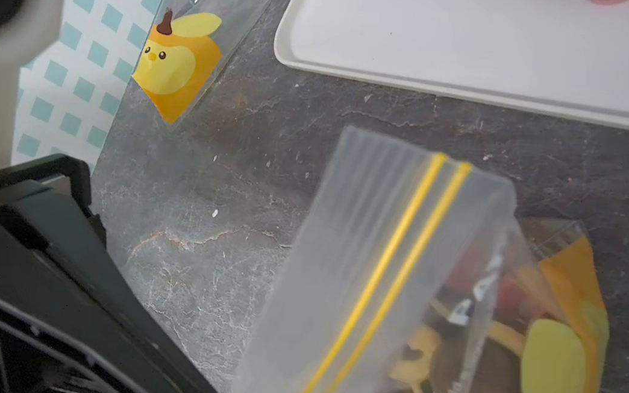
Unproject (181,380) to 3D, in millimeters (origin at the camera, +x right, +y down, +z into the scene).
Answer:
(-34, 44, 95)

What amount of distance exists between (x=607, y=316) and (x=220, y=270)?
0.258 m

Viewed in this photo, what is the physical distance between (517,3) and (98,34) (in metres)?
0.611

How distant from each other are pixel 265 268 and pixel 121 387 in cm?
23.7

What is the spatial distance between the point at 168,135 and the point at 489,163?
1.180 feet

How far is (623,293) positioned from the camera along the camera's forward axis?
212mm

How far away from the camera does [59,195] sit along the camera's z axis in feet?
0.356

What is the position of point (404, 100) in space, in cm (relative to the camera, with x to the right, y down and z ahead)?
(5.6, -5.9, 31.0)

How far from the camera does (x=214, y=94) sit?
45.7 centimetres

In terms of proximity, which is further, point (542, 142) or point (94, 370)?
point (542, 142)

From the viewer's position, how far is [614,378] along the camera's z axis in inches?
7.96

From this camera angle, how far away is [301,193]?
1.100 ft

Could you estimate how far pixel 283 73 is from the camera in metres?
0.397

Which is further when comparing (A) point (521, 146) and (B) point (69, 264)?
(A) point (521, 146)

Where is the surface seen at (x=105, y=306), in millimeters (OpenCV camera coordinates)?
(-55, 27, 95)

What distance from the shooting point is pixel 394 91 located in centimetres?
31.7

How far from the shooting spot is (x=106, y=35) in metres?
0.653

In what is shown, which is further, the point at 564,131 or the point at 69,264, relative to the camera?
the point at 564,131

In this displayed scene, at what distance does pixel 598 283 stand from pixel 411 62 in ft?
0.556

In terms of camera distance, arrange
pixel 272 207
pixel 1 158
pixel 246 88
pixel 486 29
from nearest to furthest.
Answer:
pixel 1 158 < pixel 486 29 < pixel 272 207 < pixel 246 88

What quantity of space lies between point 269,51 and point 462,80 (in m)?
0.199

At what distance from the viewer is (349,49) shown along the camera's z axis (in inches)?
13.88

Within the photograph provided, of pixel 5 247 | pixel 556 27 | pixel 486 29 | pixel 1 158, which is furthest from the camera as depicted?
pixel 486 29
